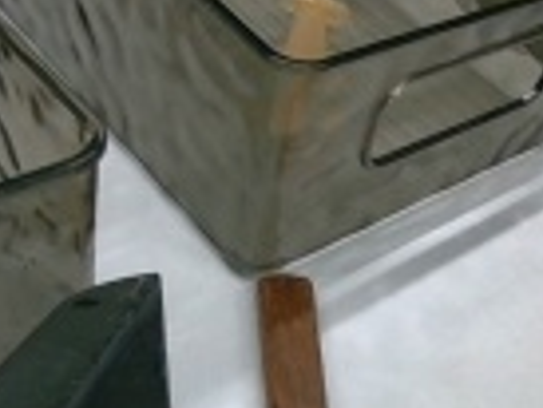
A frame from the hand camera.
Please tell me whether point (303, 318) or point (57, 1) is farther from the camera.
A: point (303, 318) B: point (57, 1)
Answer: B
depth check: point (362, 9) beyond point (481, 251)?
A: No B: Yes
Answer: B
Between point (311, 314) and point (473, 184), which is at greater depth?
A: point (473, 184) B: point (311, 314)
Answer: A
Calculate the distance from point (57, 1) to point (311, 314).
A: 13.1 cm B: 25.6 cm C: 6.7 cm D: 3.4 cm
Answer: A
